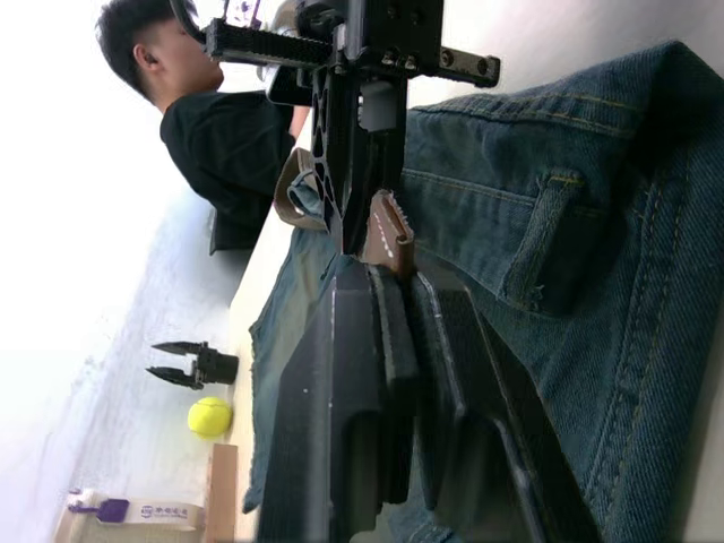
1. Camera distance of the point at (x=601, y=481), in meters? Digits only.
0.139
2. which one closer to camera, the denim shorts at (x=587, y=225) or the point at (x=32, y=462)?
denim shorts at (x=587, y=225)
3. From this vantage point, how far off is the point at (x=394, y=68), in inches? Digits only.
6.9
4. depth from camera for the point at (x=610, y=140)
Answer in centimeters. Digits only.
15.0
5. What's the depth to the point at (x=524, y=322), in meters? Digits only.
0.191
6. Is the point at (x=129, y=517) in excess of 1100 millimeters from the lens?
No
